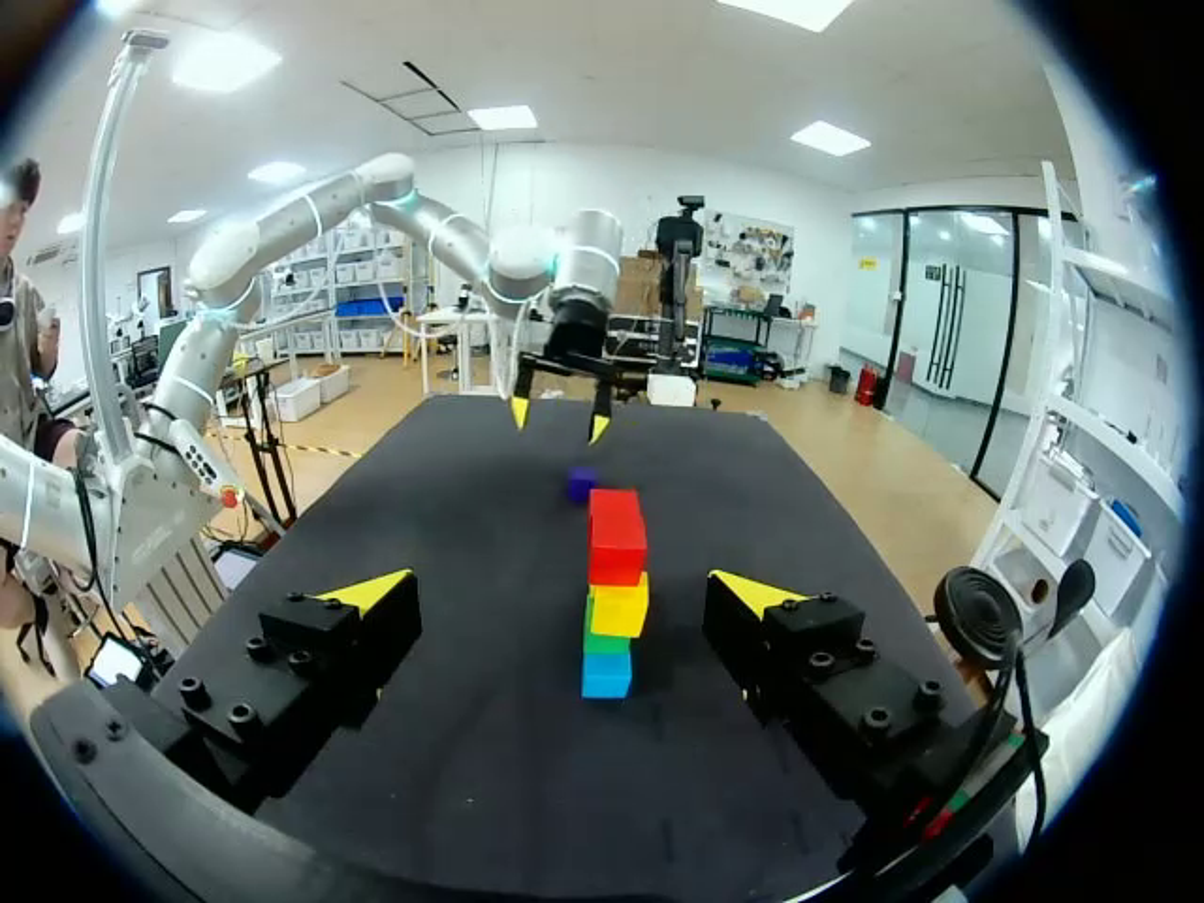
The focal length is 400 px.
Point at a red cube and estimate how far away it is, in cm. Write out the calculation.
Pixel: (616, 522)
Endpoints: (589, 538), (646, 538)
Size in the image = 646 - 589 = 57 px
Actual size ~ 3.1 cm
Distance = focal length * actual size / size in the image = 400 * 3.1 / 57 = 21.8 cm
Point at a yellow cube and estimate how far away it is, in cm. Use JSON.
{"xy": [621, 606], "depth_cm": 20.8}
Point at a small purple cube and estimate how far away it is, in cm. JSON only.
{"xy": [584, 478], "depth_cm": 45.3}
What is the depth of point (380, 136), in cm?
292.6
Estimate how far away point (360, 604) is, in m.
0.076
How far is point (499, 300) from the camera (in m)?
0.620
